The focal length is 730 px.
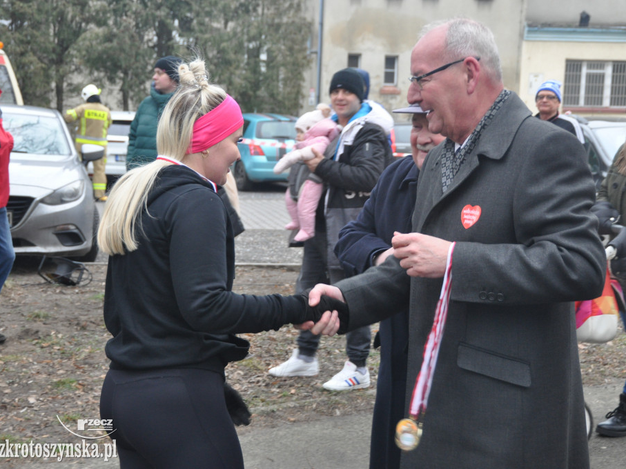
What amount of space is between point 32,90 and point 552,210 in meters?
25.1

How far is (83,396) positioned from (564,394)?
11.7ft

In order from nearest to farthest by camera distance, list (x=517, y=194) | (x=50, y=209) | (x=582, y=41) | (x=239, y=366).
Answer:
1. (x=517, y=194)
2. (x=239, y=366)
3. (x=50, y=209)
4. (x=582, y=41)

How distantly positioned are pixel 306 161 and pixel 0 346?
9.12 feet

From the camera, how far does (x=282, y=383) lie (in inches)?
209

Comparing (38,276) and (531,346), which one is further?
(38,276)

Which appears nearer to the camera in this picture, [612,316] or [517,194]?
[517,194]

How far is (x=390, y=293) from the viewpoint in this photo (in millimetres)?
2663

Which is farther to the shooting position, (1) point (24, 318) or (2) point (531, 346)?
(1) point (24, 318)

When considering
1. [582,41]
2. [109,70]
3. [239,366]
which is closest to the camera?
[239,366]

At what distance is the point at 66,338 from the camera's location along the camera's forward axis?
601 centimetres

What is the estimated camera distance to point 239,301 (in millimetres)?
2306

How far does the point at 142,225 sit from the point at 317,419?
2.74 metres

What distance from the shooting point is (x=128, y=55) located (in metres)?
25.4

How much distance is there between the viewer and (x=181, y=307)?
7.37ft

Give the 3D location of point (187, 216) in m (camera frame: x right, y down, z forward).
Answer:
(-0.39, -0.06, 2.26)

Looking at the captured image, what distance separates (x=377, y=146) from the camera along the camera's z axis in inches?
203

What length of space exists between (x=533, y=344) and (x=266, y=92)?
26.6 metres

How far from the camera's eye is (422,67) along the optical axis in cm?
232

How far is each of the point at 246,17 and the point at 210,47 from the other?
181 centimetres

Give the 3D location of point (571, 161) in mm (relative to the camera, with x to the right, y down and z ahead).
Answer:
(732, -207, 2081)

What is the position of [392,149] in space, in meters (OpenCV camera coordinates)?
(0.59, -0.63, 5.46)

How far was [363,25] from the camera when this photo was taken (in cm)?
3101
